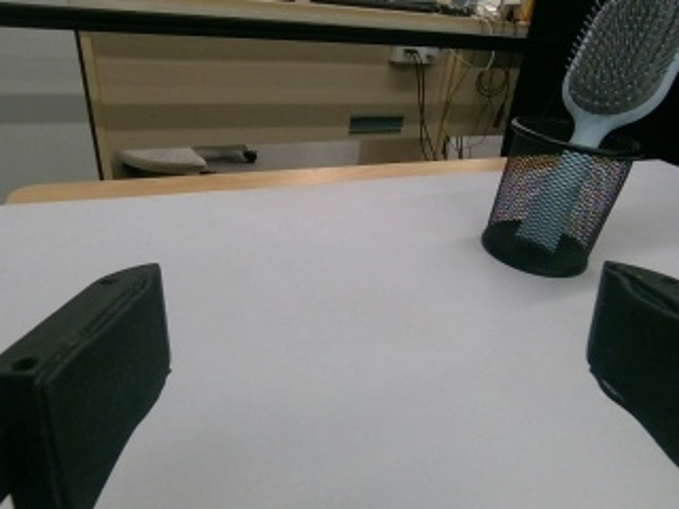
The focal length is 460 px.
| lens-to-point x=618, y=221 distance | 45 cm |
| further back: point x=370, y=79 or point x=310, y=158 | point x=310, y=158 |
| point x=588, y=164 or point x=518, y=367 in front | point x=518, y=367 |
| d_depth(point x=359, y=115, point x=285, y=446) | 139 cm |
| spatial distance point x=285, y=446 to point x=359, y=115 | 150 cm |
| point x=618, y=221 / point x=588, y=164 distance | 18 cm |
